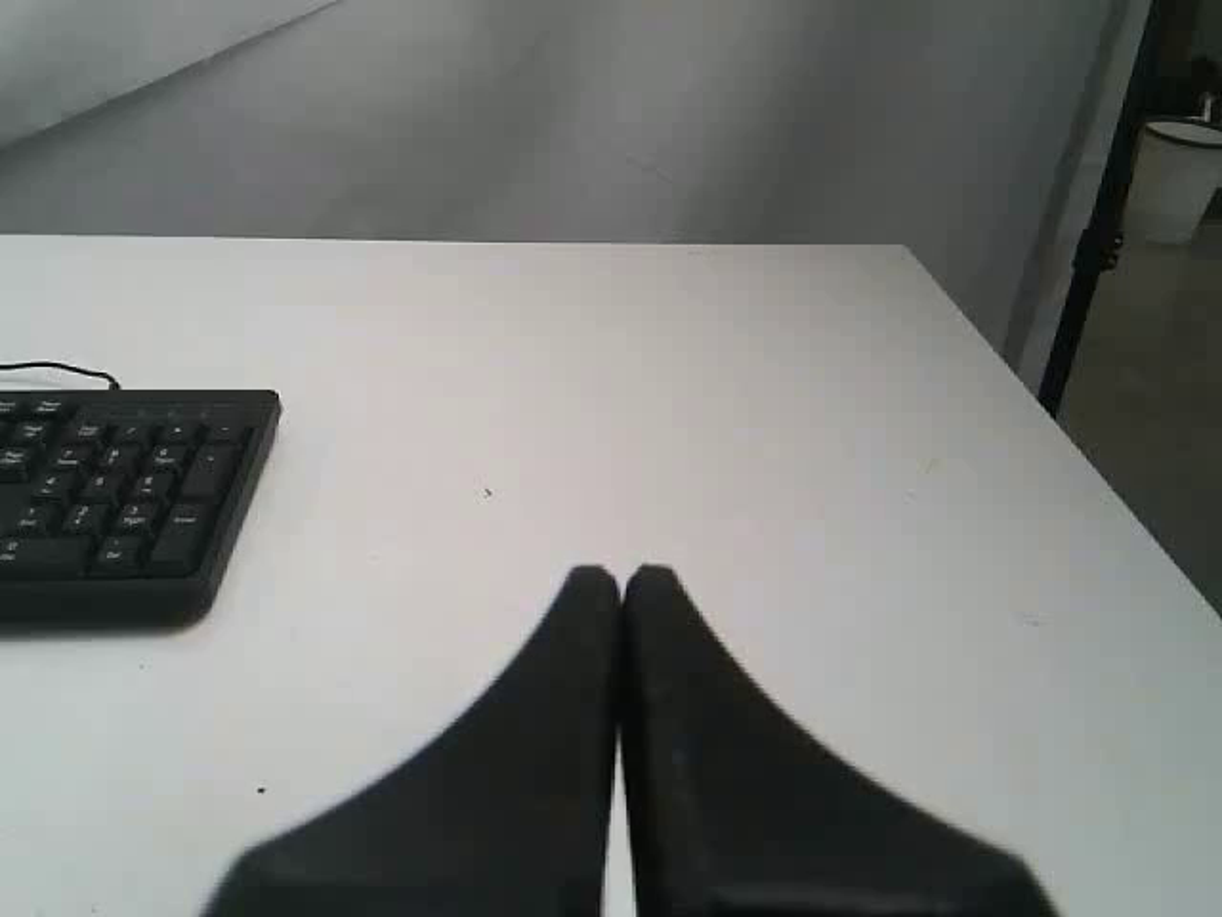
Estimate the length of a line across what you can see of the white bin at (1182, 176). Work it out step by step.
Actual size ~ 37.0 cm
Opposite edges: (1163, 243), (1189, 118)
Size in the image = sqrt((1189 - 1163)**2 + (243 - 118)**2) = 128 px
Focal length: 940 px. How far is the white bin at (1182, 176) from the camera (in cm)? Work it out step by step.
Distance from the camera = focal length * actual size / size in the image = 940 * 37.0 / 128 = 271.7 cm
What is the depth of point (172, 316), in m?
0.55
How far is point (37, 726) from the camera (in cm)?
30.9
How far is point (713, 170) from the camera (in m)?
0.88
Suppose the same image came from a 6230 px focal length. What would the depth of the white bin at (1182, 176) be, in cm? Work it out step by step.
Distance from the camera = focal length * actual size / size in the image = 6230 * 37.0 / 128 = 1800.9 cm
